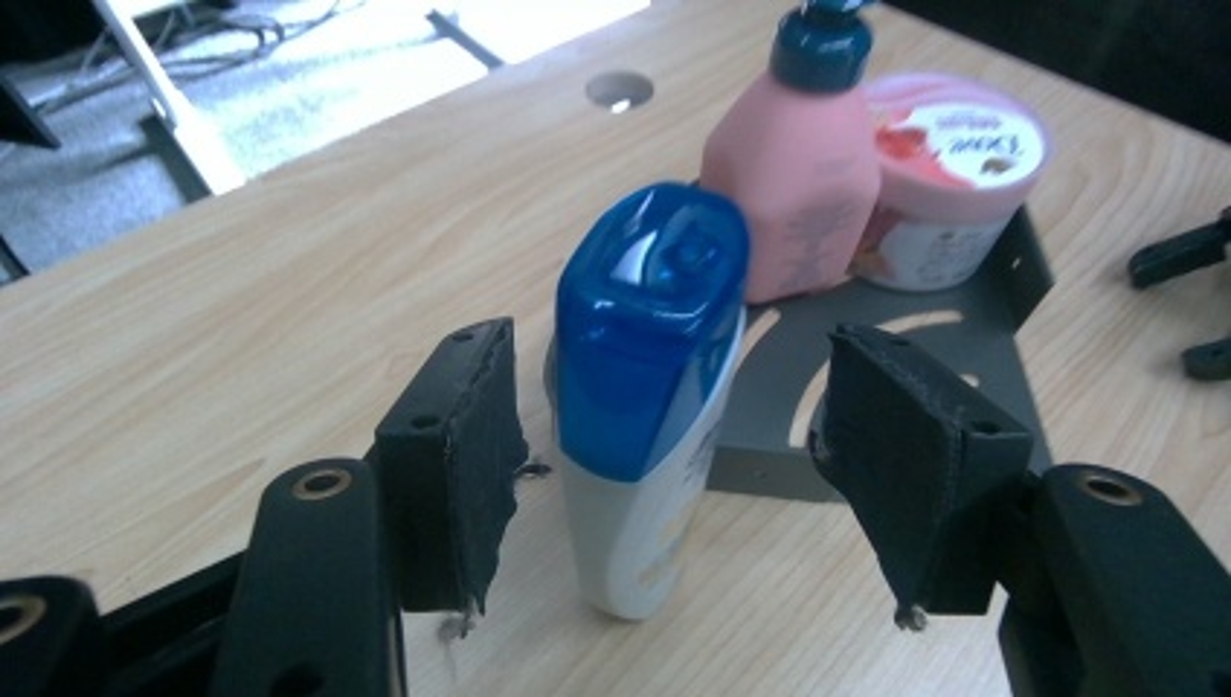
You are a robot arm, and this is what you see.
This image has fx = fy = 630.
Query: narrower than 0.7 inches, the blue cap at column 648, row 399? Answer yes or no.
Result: No
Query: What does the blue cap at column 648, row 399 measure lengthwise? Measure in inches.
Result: 2.5
